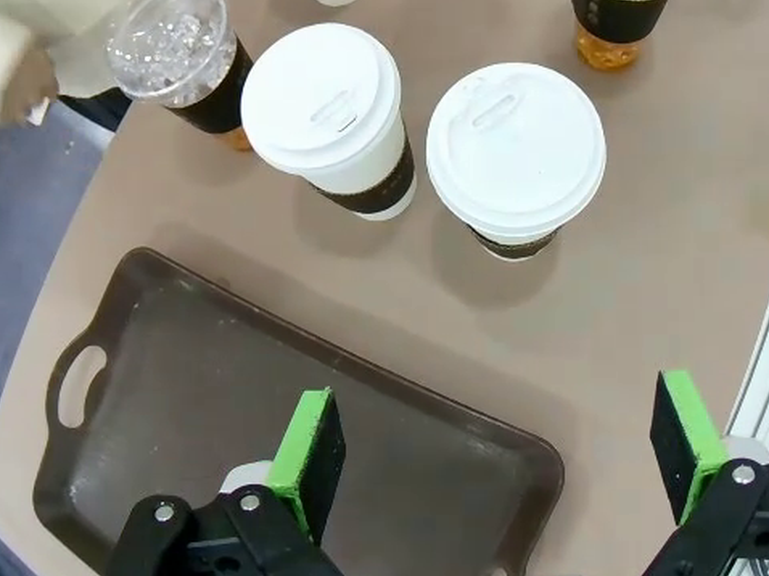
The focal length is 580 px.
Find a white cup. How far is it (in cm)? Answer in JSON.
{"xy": [322, 118], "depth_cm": 29.6}
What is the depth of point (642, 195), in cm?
42.5
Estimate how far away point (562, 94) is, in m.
0.281
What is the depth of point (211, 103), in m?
0.390
